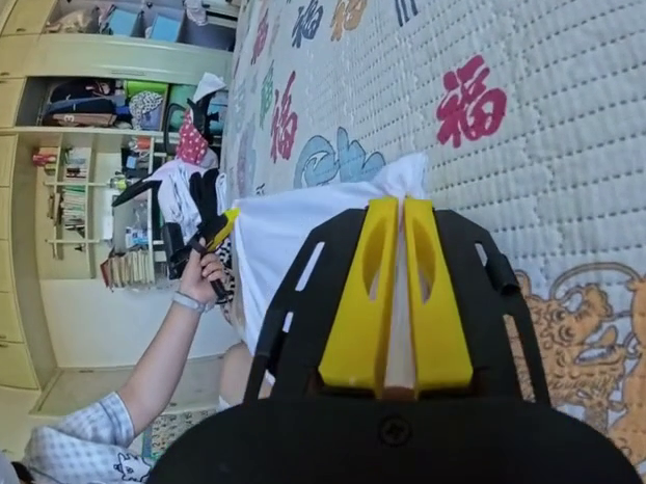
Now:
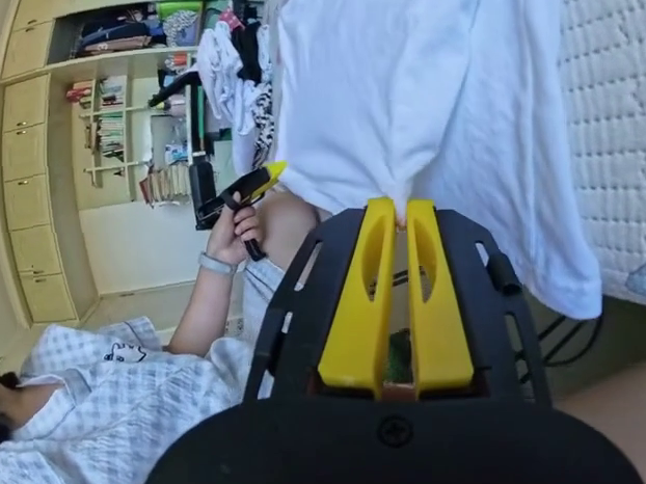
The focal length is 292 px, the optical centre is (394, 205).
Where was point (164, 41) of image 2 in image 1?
[129, 121]
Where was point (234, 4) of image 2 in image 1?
[194, 115]
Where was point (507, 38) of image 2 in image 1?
hidden
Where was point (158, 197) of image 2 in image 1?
[118, 282]
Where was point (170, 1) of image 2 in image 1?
[137, 80]
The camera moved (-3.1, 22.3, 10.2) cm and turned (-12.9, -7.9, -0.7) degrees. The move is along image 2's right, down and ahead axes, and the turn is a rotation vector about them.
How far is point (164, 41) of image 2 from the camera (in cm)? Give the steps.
In image 1: (129, 121)
Lens distortion: too large to triangulate
Depth by eye: about 166.5 cm
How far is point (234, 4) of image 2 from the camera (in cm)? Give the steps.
In image 1: (194, 115)
Lens distortion: too large to triangulate
Depth by eye: about 99.3 cm
